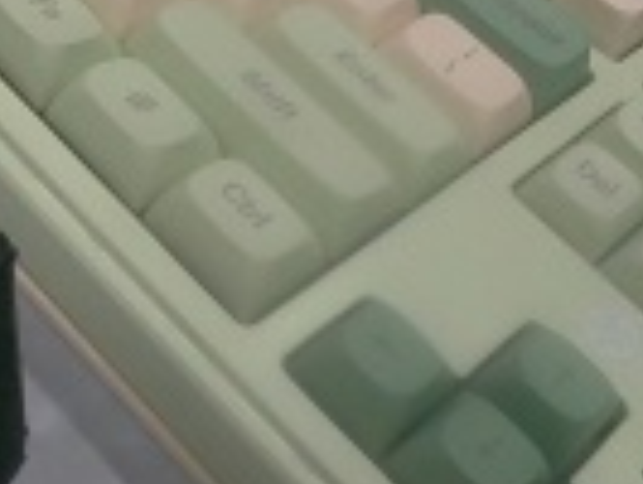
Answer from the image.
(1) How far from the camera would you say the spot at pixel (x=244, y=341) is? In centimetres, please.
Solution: ~14.7 centimetres
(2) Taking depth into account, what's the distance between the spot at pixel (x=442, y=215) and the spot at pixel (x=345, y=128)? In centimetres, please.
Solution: ~2.1 centimetres
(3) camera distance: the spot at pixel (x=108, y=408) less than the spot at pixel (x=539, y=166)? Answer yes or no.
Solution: yes
